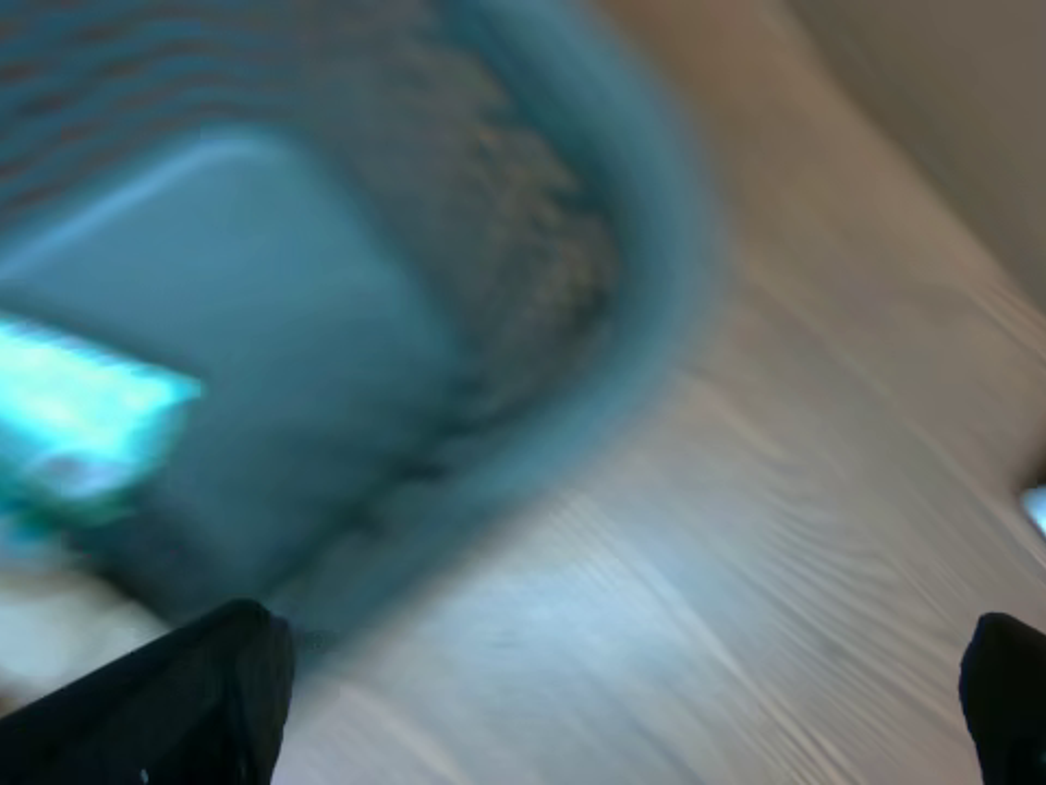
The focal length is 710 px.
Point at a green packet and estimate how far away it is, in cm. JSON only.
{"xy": [55, 413], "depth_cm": 34.1}
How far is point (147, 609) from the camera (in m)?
0.355
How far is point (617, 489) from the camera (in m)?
0.462
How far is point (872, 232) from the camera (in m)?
0.550
